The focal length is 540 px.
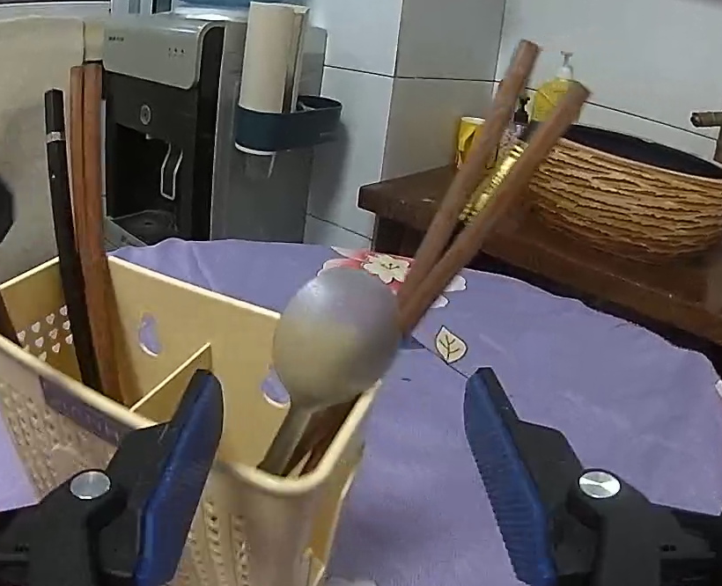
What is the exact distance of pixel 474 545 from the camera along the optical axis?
278 millimetres

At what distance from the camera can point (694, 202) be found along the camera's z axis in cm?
63.0

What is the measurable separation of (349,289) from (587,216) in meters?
0.658

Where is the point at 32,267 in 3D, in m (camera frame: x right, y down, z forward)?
(-0.660, -0.039, 0.947)

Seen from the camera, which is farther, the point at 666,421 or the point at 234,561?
the point at 666,421

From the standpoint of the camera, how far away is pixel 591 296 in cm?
70.2

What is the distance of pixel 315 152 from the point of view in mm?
1009

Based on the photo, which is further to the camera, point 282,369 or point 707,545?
point 282,369

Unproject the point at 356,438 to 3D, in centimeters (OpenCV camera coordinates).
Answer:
(-0.1, 4.2, 15.4)

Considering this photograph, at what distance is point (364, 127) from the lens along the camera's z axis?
925 mm

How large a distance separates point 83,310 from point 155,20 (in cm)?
76.7

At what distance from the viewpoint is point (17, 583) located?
0.213 feet

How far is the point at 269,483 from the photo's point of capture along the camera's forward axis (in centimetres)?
12.1

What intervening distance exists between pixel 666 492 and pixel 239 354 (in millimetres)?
301

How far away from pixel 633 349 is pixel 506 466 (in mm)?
453

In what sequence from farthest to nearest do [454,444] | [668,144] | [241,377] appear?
[668,144] > [454,444] > [241,377]

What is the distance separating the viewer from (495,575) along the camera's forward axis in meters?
0.259

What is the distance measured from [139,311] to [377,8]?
2.611 ft

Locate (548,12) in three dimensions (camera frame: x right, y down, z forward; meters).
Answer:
(0.413, -0.595, 1.008)

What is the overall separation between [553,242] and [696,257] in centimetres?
26.9

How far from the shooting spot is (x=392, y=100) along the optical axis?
878 mm

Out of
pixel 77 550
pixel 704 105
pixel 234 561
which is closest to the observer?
pixel 77 550

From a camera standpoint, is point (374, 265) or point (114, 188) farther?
point (114, 188)
